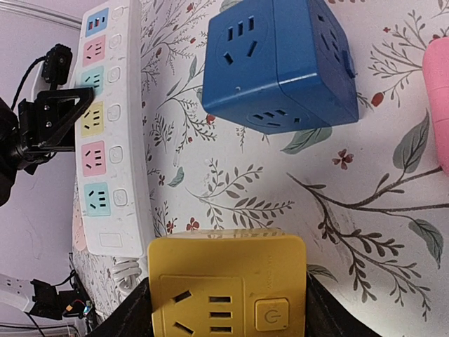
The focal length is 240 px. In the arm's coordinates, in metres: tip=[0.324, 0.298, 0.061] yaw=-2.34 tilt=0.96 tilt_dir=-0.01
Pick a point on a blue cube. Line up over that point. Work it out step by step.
Blue cube: at (279, 74)
Going straight down, the gripper lands at: (229, 289)
Gap right in the picture ≈ 0.035 m
Gap up in the picture ≈ 0.081 m
Picture right, in the arm's axes = (cos(yaw), sin(yaw)) = (cos(-2.34), sin(-2.34)) = (-0.696, -0.718)
Picture up, in the arm's axes = (-sin(yaw), cos(yaw)) = (0.718, -0.696)
Move = gap right × picture right + gap up × picture up = 0.035 × (-0.696, -0.718) + 0.081 × (0.718, -0.696) = (0.034, -0.082) m
New position = tip + move = (0.324, 0.298) + (0.034, -0.082) = (0.358, 0.216) m
Length of the move = √(0.034² + (-0.082)²) = 0.089 m
Lined up before moving (within 0.02 m)? 0.089 ≥ 0.02, so no
